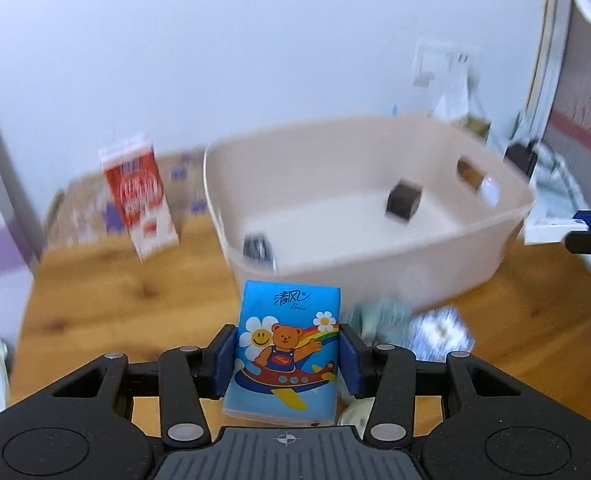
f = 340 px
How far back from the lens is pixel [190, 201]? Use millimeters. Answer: approx. 448 millimeters
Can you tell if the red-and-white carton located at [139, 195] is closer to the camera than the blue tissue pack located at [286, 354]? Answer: no
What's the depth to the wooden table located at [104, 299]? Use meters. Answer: approx. 0.325 meters
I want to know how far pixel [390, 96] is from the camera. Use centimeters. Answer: approx. 59.6 centimeters
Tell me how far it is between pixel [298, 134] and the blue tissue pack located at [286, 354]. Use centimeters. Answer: approx. 27.5 centimeters
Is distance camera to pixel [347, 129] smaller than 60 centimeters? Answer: yes
